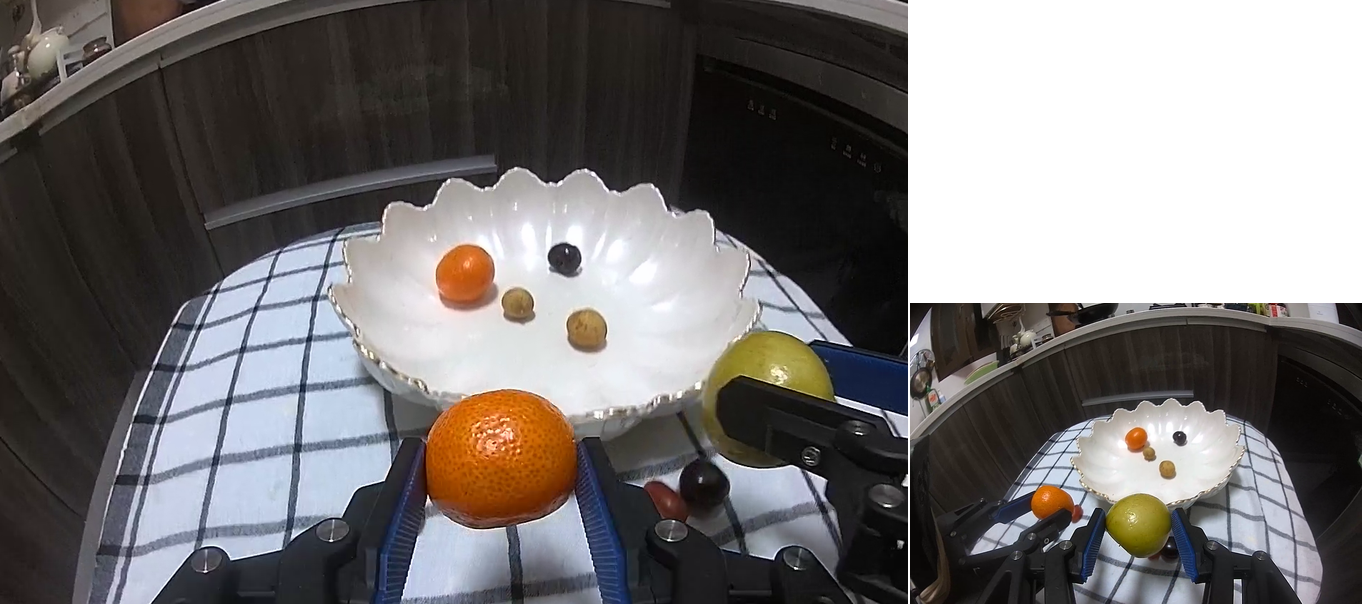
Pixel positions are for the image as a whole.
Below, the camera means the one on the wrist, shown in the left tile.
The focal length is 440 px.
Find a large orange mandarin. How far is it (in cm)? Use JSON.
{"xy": [501, 466], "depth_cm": 10.4}
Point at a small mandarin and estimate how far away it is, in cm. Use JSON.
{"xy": [465, 273], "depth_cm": 31.8}
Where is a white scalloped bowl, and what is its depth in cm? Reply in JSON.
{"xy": [706, 286], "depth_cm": 29.2}
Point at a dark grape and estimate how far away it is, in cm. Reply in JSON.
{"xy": [563, 258], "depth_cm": 35.2}
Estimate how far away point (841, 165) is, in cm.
43.5
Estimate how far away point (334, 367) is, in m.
0.296
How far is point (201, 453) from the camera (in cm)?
23.5
